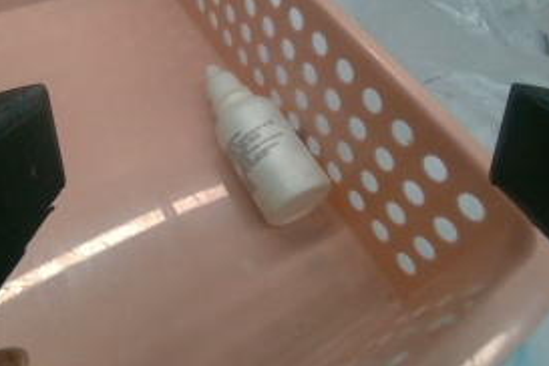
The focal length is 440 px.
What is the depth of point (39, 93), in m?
0.079
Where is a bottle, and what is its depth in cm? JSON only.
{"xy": [266, 149], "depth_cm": 17.7}
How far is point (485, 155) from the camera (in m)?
0.122
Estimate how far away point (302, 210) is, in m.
0.183
